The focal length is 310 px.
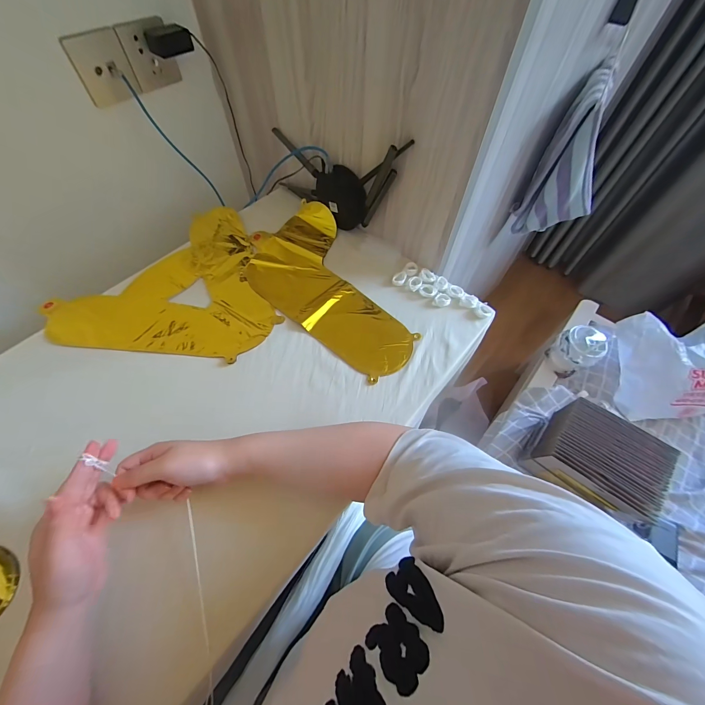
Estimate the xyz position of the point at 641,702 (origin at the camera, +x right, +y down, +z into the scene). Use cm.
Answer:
(10.3, 12.5, 11.2)

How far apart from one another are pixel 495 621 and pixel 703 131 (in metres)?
1.656

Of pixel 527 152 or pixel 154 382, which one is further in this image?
pixel 527 152

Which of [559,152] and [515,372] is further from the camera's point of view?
[515,372]

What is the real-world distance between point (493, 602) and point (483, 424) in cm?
90.4

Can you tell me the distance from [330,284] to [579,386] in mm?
747

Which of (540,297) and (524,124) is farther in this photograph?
(540,297)

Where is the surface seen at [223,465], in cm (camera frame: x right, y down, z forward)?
(-14.6, 12.8, 35.5)

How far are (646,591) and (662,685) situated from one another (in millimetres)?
36

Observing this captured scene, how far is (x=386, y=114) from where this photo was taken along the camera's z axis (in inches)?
18.48

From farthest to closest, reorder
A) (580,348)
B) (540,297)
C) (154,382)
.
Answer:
(540,297)
(580,348)
(154,382)

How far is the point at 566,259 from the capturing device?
1581mm

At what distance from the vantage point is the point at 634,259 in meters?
1.363

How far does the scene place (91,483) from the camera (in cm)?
32.2

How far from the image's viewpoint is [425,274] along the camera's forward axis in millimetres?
598

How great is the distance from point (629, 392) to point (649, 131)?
101.9 cm

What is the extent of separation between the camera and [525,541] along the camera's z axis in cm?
17.9

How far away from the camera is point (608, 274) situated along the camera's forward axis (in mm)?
1455

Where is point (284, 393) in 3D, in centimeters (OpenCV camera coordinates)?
(-10.6, 6.3, 48.4)

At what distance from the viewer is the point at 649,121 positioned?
3.660 feet

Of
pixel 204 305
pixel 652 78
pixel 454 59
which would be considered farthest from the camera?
pixel 652 78

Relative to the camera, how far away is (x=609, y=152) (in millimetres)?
1237

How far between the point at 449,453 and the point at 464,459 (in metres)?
0.021
